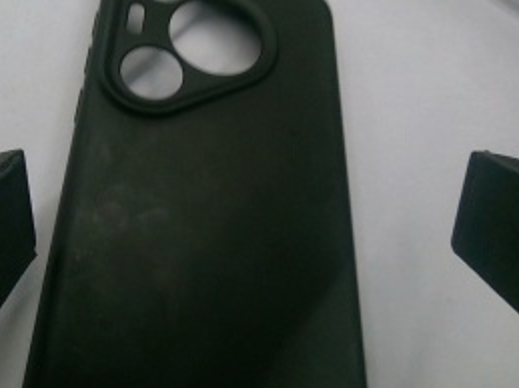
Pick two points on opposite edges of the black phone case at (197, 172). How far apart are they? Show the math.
True size ≈ 7.6 cm
Opposite edges: (67, 172), (345, 172)
Size in pixels = 345 − 67 = 278 px
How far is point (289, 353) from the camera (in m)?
0.10
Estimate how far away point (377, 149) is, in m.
0.14
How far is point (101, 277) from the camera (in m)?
0.10
